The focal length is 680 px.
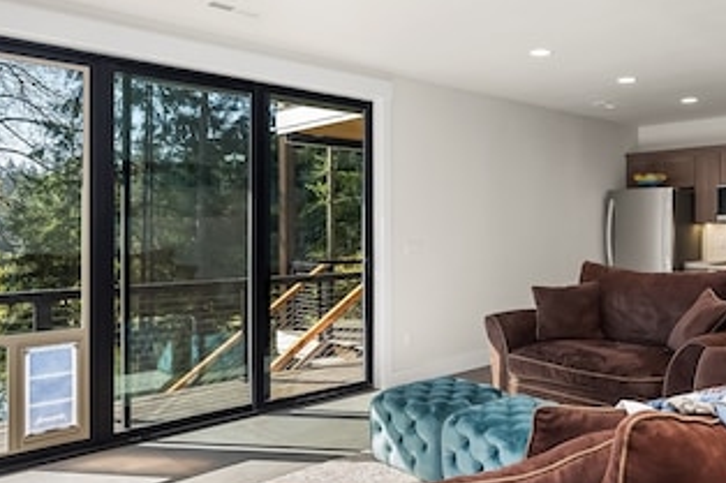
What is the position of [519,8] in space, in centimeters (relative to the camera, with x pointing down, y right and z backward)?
(-128, 86, -360)

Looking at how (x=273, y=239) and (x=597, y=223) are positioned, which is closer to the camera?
(x=273, y=239)

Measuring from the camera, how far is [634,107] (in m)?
6.32

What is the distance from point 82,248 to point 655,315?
347 centimetres

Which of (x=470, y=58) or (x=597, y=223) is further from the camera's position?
(x=597, y=223)

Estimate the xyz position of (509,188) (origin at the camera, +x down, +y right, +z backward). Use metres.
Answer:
(-0.50, 1.39, -6.19)

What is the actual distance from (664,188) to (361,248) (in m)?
3.46

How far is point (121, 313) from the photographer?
4.30 meters

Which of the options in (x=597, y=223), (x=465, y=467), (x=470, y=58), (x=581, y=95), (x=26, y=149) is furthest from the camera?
(x=597, y=223)

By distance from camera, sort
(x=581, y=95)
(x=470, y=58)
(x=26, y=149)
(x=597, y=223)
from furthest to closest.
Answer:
(x=597, y=223), (x=581, y=95), (x=470, y=58), (x=26, y=149)

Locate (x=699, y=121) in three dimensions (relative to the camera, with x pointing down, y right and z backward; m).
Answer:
(-1.33, 3.70, -6.93)

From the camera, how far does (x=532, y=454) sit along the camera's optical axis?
4.38 ft

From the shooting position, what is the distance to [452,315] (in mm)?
5780

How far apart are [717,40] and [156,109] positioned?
3.52m

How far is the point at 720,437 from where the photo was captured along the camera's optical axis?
979 mm

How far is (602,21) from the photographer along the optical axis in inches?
148

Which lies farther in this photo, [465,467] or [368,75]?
[368,75]

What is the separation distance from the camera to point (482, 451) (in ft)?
8.89

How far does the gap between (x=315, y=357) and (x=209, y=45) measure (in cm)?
237

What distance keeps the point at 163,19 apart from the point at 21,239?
56.9 inches

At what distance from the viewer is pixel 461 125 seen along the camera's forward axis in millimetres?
5802

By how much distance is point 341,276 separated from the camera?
5310 millimetres

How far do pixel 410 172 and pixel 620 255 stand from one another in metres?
2.93
